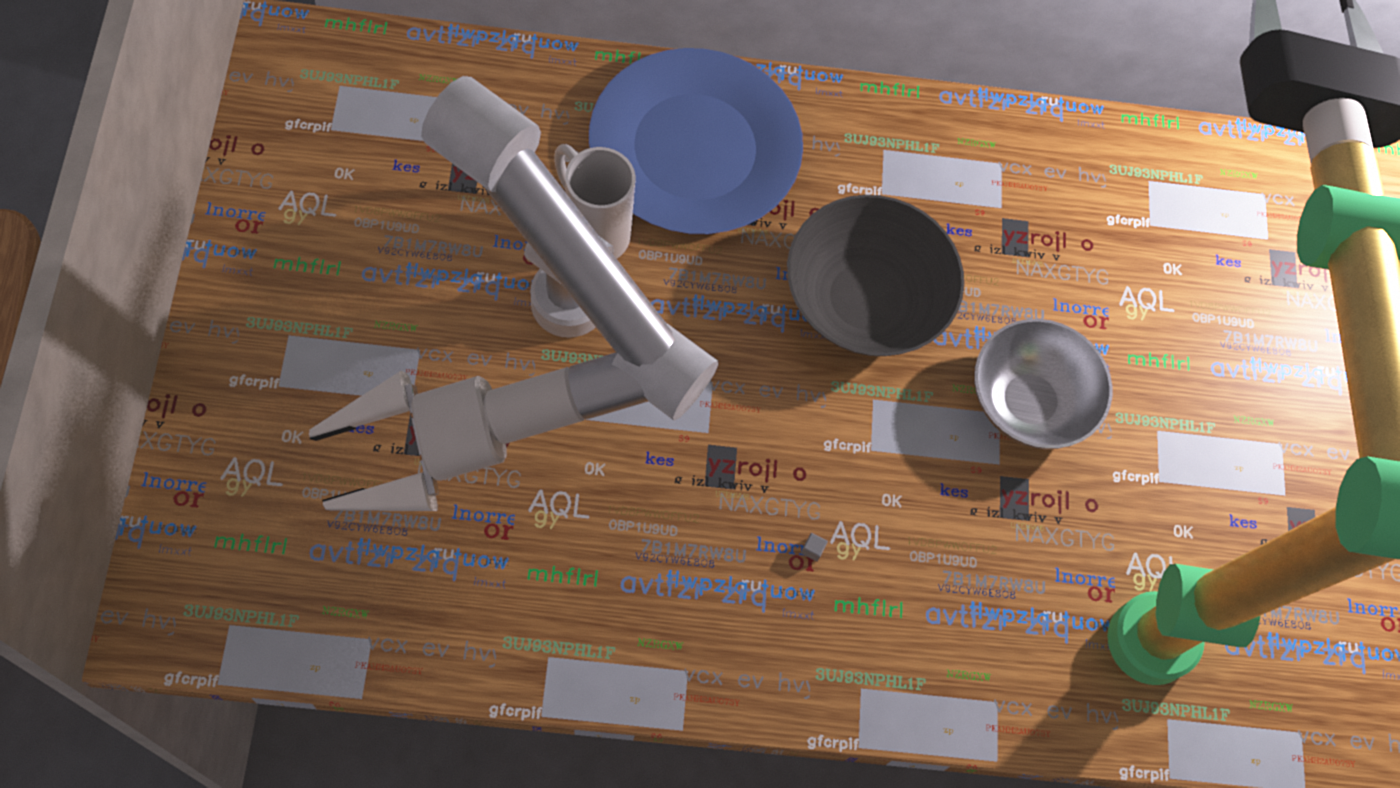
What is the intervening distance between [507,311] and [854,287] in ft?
1.14

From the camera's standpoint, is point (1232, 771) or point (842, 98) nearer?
point (1232, 771)

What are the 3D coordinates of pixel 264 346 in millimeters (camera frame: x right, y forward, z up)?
(-418, 1461, 46)

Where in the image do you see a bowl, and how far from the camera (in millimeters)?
(1043, 384), 1512 millimeters

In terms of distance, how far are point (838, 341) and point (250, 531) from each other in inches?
22.88

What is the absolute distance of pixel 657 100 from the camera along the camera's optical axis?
1.60 metres

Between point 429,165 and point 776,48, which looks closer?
point 429,165

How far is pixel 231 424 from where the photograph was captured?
1429 millimetres

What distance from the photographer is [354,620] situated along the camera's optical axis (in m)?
1.37

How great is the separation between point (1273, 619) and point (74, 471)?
108.8 cm

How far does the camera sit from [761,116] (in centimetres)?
159.5

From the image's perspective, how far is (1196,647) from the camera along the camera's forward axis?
1.39 metres

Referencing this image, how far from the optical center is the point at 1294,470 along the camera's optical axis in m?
1.50

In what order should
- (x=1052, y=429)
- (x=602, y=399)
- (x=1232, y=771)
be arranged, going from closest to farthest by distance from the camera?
(x=602, y=399) < (x=1232, y=771) < (x=1052, y=429)

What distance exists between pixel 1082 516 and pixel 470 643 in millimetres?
593

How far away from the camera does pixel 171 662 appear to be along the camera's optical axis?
4.402 feet

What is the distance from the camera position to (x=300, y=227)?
1.51 m

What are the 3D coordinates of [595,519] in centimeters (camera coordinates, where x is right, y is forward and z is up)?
(-9.8, 142.4, -11.7)
